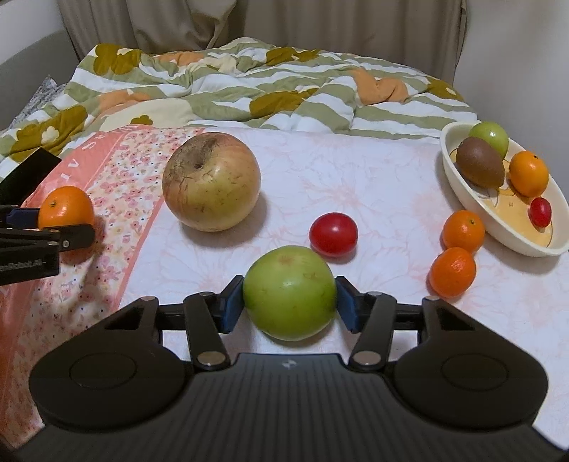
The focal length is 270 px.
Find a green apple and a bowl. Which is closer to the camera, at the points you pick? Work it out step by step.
Green apple: pixel (289, 288), depth ≈ 11.2 cm
Bowl: pixel (502, 210), depth ≈ 21.2 cm
Depths: 11.2 < 21.2
Closer: green apple
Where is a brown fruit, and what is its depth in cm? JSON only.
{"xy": [479, 162], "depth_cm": 21.1}
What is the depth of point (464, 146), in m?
0.223
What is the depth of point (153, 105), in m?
0.624
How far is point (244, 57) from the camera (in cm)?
88.5
